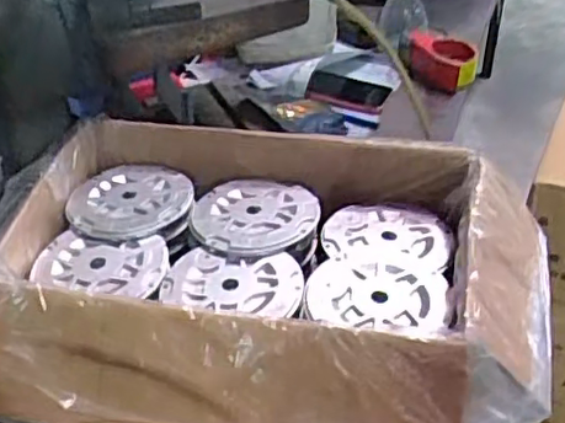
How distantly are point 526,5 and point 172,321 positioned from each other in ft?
7.10

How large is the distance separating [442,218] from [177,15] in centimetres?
36.5

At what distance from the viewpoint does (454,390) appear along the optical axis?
22.95 inches

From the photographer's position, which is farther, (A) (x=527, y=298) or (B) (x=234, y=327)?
(A) (x=527, y=298)

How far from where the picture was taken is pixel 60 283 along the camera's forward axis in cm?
72.4

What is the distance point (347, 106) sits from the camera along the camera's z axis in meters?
1.19

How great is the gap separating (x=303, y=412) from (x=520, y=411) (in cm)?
18.0

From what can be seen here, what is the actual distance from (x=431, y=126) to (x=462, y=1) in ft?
2.29

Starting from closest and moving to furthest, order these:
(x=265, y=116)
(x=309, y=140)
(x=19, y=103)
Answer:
(x=309, y=140) → (x=19, y=103) → (x=265, y=116)

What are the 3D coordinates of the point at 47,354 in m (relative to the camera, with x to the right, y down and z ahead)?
(-0.209, 0.128, 0.647)

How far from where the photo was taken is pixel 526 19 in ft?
7.89

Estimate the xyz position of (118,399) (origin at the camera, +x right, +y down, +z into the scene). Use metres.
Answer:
(-0.144, 0.165, 0.640)

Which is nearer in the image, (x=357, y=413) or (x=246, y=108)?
(x=357, y=413)

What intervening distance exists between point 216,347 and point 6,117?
50.9 centimetres

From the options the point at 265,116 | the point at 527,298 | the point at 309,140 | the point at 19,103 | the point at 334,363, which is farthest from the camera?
the point at 265,116

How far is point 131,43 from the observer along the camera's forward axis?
2.725 ft

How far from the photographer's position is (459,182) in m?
0.79

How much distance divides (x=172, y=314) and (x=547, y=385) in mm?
330

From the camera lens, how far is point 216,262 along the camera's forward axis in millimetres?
732

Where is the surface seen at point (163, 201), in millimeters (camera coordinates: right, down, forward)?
(-130, -11, 796)

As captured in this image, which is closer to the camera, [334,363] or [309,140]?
[334,363]

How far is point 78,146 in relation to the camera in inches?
31.34

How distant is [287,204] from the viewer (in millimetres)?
785
